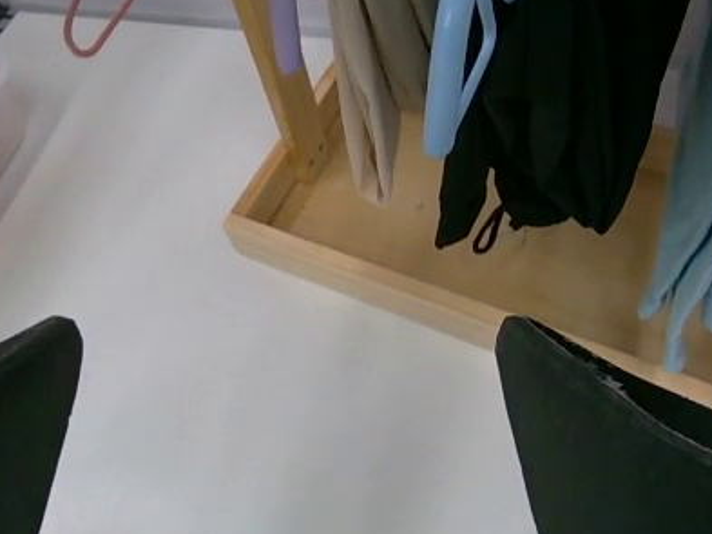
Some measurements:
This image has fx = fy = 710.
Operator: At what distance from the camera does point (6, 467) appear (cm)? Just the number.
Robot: 11.0
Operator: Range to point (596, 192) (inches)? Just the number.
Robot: 15.5
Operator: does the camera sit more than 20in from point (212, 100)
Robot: yes
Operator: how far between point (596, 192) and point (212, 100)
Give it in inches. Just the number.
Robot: 21.3
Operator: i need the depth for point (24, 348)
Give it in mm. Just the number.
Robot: 117
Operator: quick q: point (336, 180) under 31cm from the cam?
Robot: no
